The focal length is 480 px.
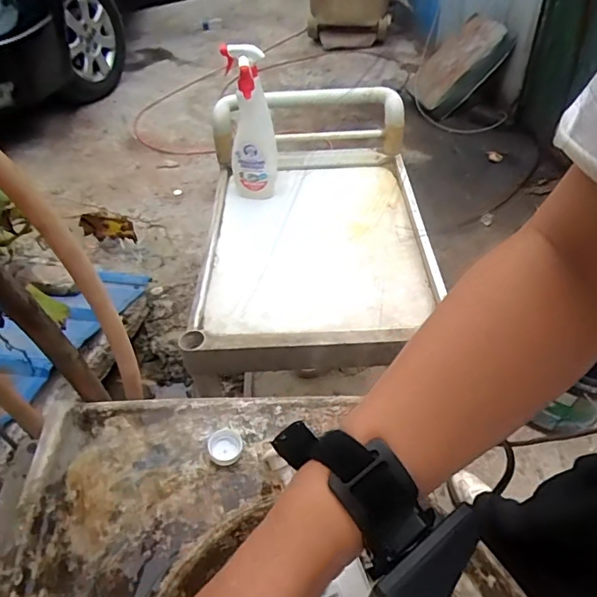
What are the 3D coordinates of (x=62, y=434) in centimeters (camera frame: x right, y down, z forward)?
(-22.0, 12.7, 45.2)

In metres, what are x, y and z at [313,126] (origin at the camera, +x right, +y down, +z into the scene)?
(0.034, -0.388, 1.092)

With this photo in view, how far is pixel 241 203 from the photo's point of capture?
108.5 centimetres

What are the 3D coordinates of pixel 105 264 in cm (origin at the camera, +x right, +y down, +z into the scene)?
(-68.5, -12.2, 172.4)

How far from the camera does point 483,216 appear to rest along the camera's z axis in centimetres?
190.3

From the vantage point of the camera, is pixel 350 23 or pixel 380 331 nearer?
pixel 380 331

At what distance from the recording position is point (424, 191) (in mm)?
2004

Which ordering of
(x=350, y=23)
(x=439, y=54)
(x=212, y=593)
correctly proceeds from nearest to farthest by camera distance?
(x=212, y=593)
(x=439, y=54)
(x=350, y=23)

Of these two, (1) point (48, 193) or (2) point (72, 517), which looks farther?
(1) point (48, 193)

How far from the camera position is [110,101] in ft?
7.66

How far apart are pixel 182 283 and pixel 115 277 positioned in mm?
228

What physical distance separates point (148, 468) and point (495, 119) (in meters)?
2.35

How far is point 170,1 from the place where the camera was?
7.109 feet

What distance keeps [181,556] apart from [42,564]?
10.5cm

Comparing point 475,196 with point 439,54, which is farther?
point 439,54

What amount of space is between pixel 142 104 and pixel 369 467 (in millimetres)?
2552

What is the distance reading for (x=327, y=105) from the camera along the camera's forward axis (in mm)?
1067

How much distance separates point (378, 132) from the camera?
1121mm

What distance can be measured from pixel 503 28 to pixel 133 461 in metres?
2.28

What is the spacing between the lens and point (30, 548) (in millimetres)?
380

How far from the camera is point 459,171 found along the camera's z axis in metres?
2.10

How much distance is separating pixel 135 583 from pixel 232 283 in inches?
23.49

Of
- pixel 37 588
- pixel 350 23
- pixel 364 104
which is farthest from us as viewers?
pixel 350 23
